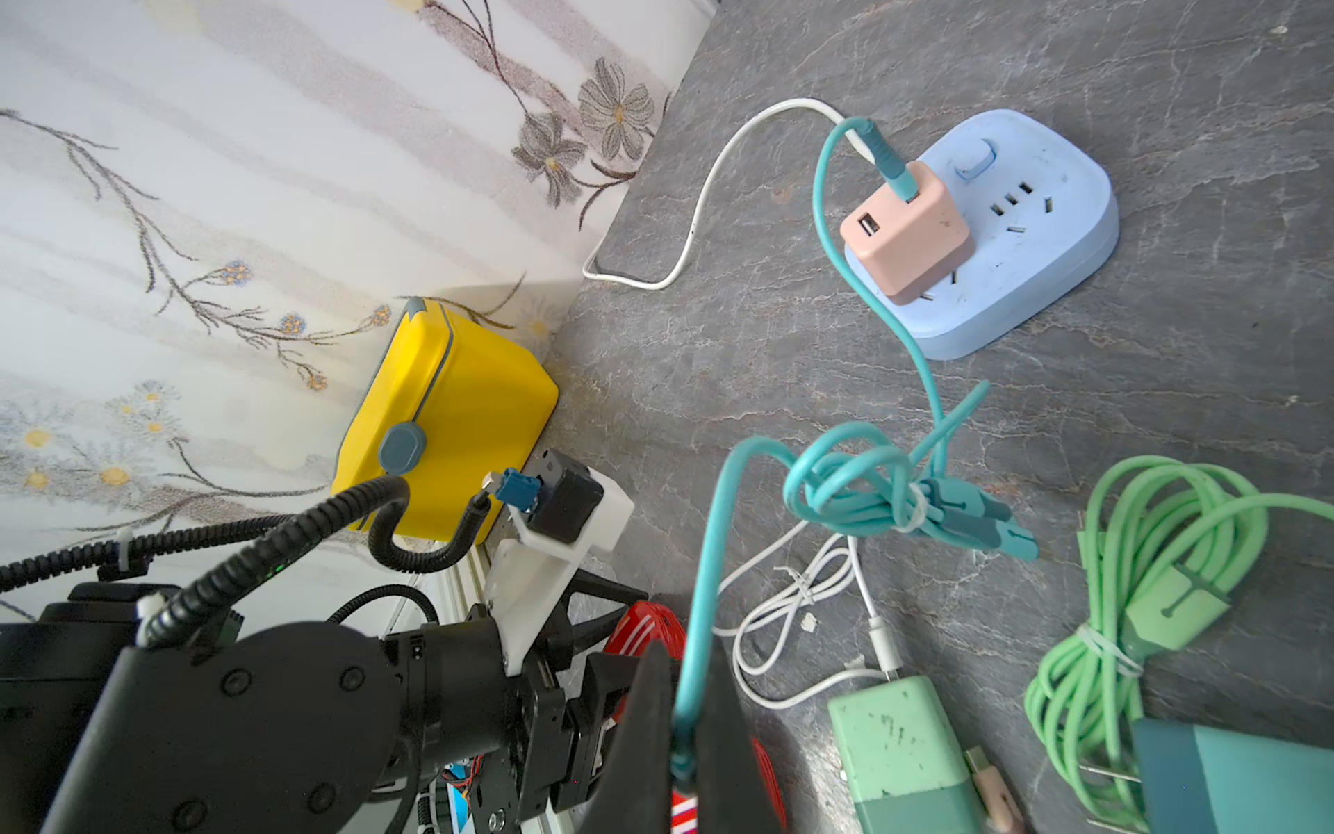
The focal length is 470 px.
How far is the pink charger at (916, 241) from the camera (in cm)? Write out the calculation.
Physical span ≈ 4.8 cm
Edge pixels: (876, 190), (943, 276)
Apparent span = √((943 - 876)² + (276 - 190)²) = 109 px
Depth = focal length × physical span / apparent span = 470 × 4.8 / 109 = 20.7 cm
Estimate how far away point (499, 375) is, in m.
0.492
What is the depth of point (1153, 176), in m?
0.199
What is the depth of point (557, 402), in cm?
53.7
